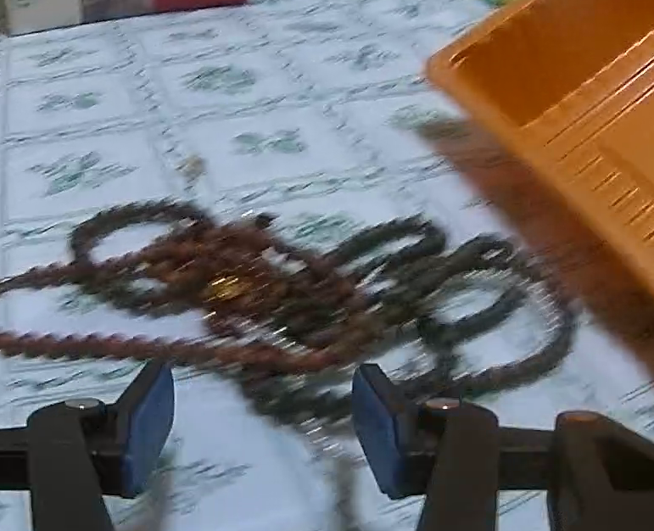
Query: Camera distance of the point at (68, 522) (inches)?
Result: Approx. 2.6in
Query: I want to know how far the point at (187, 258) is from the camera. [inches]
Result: Approx. 9.4in
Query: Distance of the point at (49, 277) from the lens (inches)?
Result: Approx. 9.0in
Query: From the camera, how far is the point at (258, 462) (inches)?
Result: Approx. 7.1in
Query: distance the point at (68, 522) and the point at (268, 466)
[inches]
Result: Approx. 4.7in
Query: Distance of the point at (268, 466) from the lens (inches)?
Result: Approx. 7.1in
